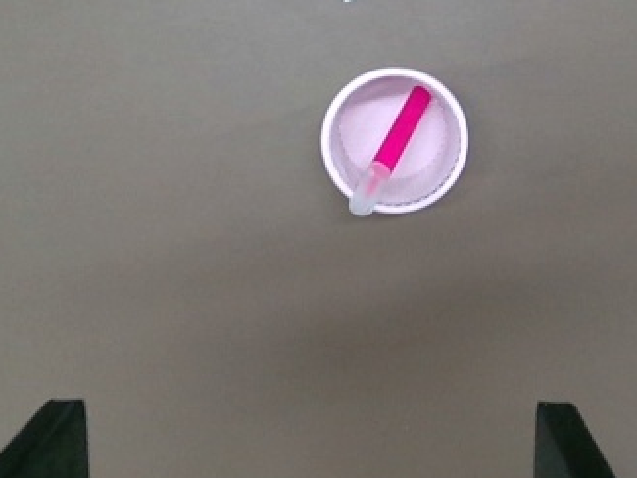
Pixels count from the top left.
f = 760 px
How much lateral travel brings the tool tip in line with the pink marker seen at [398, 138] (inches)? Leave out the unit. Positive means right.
1.4

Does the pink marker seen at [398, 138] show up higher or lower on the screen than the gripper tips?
higher

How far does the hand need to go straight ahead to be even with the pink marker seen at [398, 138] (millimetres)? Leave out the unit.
379

